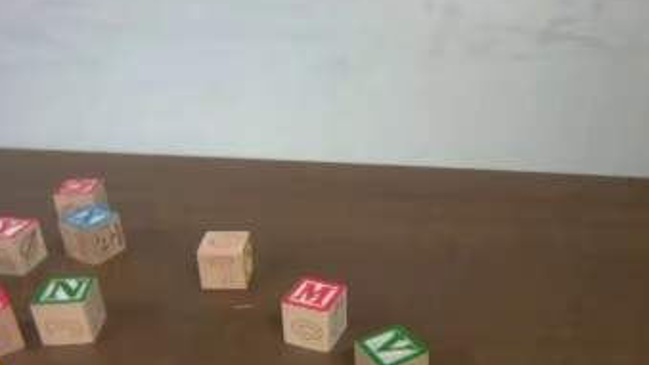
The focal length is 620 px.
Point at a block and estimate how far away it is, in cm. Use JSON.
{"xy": [313, 304], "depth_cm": 37.1}
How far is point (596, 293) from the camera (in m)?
0.445
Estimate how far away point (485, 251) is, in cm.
49.1
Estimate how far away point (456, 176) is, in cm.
61.2
